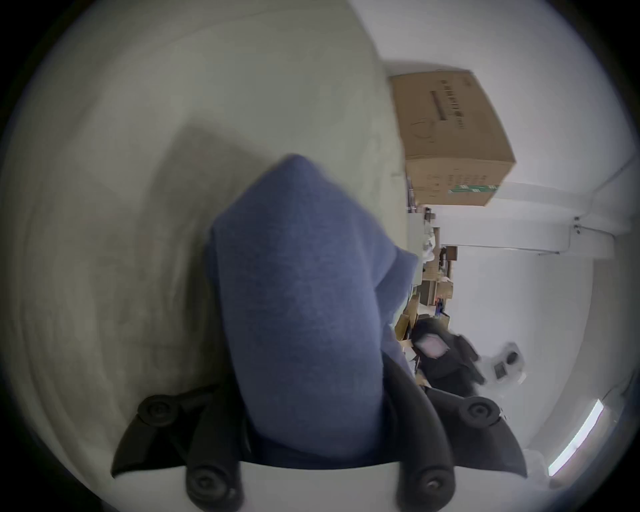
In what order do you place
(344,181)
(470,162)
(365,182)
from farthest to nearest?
1. (470,162)
2. (365,182)
3. (344,181)

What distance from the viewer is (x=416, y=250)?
2.186 ft

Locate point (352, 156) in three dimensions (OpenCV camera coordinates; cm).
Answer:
(2.8, -9.0, 15.3)

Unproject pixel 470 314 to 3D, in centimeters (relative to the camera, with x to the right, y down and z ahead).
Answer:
(247.0, 94.7, 238.1)

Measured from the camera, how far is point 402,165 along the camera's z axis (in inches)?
22.02

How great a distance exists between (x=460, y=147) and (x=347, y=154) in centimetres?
72.3

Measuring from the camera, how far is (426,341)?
0.144 m

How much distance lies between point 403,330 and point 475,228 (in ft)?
7.851

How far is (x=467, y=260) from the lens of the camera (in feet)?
8.095

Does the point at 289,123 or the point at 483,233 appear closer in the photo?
the point at 289,123

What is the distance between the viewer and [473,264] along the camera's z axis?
242.5cm

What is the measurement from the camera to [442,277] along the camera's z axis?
2.150 meters

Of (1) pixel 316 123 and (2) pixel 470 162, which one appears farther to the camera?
(2) pixel 470 162

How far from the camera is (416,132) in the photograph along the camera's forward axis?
609mm

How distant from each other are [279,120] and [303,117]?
0.022 meters

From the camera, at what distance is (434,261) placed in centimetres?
154.8

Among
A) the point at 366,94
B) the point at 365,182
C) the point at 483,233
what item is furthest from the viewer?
the point at 483,233

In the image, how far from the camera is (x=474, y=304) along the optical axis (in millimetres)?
2375

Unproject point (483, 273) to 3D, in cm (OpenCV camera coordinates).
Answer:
(266.1, 27.1, 234.6)

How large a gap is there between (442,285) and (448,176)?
193.1 centimetres

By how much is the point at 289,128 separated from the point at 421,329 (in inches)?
7.34

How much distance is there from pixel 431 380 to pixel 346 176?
0.209 metres

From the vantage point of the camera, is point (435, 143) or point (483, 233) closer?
point (435, 143)
